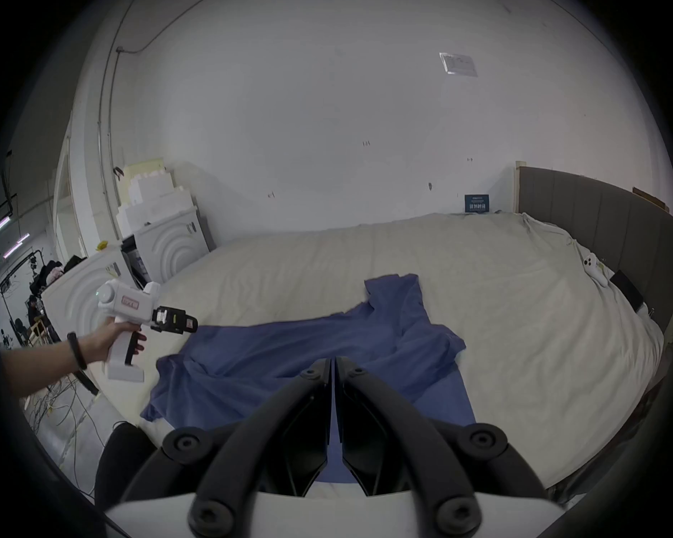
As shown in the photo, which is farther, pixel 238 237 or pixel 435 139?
pixel 238 237

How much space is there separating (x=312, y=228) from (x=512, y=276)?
3.679 feet

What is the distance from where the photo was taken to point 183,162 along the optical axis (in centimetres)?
120.2

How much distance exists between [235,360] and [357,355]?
0.246m

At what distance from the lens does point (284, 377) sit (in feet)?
1.022

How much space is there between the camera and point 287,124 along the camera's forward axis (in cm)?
102.1

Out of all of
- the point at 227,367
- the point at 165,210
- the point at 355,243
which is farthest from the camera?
the point at 165,210

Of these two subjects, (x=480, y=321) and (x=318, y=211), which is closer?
(x=480, y=321)

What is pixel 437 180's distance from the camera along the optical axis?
103.4cm

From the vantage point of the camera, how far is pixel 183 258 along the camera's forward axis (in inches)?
44.25

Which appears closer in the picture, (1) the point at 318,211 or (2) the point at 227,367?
(2) the point at 227,367

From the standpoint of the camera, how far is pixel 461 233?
746 millimetres

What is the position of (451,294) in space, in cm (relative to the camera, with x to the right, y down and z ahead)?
(27.9, 6.1, 44.2)

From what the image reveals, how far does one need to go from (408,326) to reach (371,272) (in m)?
0.258

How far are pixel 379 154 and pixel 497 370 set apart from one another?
3.737 feet

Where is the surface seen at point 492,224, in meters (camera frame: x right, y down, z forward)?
(0.749, -0.217, 0.784)

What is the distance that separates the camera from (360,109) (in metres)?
0.925

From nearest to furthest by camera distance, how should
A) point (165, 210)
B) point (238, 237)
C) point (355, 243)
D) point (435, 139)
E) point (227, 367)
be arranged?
point (227, 367) < point (355, 243) < point (435, 139) < point (165, 210) < point (238, 237)

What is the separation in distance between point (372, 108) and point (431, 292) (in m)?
1.064

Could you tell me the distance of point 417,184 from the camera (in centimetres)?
106.8

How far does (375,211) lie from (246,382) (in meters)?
1.110

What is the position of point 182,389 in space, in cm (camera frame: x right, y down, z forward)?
(-31.4, 24.6, 28.9)

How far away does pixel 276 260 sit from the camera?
0.832 m
